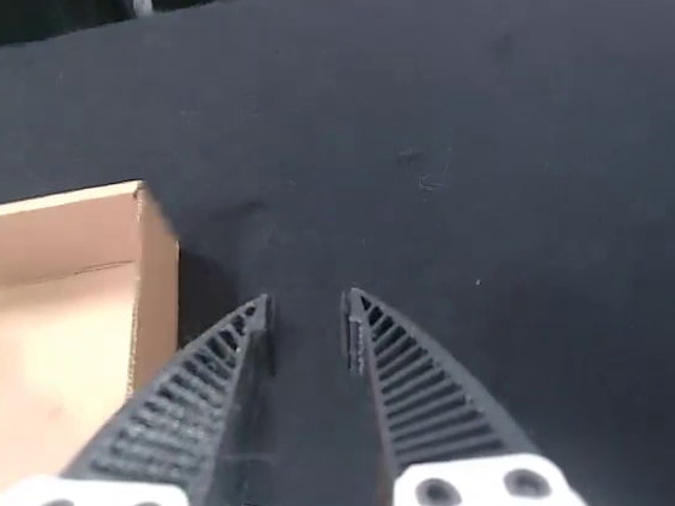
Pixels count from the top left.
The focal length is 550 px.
Please tell me the depth of pixel (396,164) as seen from the camera.

10.9 inches.

How far does pixel (515,454) lie from the point of view of this shot?

3.5 inches.

Camera-to-pixel (196,16) range?

14.2 inches.

What depth would a depth sensor at the camera report for pixel (239,233)?

10.6 inches.

Find the distance between pixel (482,297) and the camera.

9.3 inches.

I want to know how far pixel (402,240) is from the camera.

10.1 inches.

